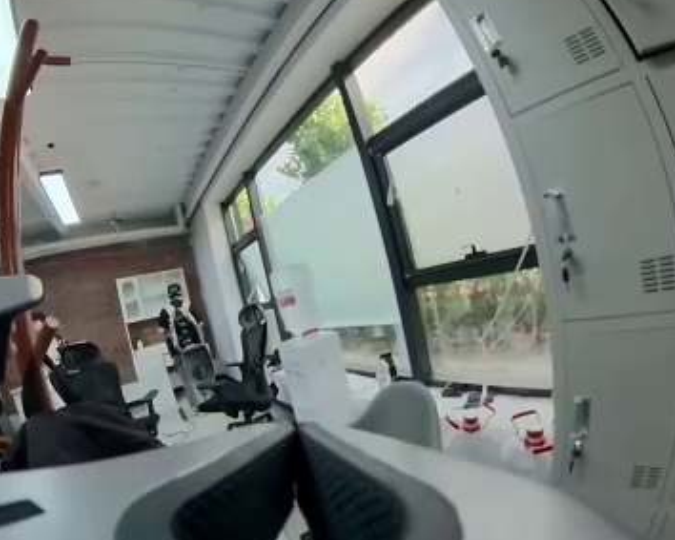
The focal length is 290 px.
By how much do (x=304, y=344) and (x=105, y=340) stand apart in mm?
3582

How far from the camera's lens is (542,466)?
2.361 ft

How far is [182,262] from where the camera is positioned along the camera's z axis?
410.5 cm

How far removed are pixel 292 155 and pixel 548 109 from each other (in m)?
2.27

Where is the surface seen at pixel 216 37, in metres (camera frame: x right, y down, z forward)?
(-0.788, -1.617, 1.561)

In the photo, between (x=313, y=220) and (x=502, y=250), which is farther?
(x=313, y=220)

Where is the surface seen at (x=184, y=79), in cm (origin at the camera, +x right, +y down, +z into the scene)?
(-115.3, -150.3, 181.2)

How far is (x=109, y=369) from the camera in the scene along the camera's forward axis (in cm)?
141.5

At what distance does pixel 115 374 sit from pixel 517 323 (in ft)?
7.69

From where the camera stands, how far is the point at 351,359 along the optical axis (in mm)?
2285

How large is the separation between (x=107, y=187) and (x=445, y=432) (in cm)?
400.5

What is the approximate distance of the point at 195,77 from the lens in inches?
72.36

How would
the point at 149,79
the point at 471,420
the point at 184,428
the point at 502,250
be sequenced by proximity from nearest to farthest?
the point at 471,420, the point at 502,250, the point at 149,79, the point at 184,428

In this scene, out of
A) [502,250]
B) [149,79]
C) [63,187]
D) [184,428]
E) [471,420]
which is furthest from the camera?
[184,428]

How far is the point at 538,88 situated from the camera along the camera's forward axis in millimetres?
488

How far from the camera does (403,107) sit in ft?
5.15

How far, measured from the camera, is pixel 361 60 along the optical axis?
169.4cm

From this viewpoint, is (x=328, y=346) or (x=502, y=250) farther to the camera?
(x=328, y=346)

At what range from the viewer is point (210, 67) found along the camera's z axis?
181.2 centimetres

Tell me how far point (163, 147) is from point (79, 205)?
1.58 metres

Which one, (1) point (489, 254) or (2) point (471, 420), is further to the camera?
(1) point (489, 254)

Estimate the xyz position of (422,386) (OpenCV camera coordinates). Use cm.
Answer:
(27.7, 37.0, 87.5)

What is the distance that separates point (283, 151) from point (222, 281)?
193.9 cm
